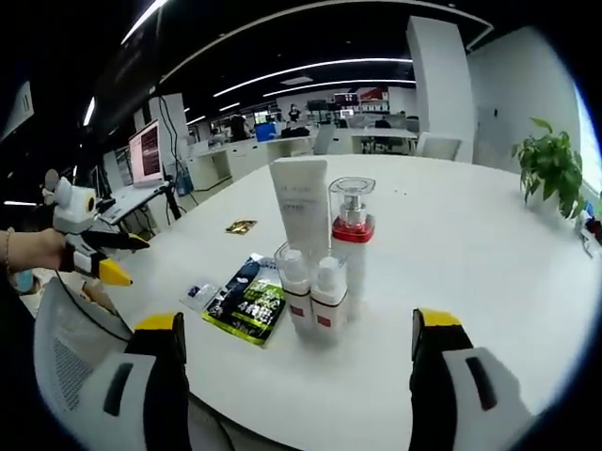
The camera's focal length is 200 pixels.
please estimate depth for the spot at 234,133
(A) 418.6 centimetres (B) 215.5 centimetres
A
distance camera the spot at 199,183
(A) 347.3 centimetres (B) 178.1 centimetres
A
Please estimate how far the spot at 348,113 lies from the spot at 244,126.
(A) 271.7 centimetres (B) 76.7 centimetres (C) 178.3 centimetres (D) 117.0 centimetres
A
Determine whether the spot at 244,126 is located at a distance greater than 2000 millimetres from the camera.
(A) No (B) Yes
B
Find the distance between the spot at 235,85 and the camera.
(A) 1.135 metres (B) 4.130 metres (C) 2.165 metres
B
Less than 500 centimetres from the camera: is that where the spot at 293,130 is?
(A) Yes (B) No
A
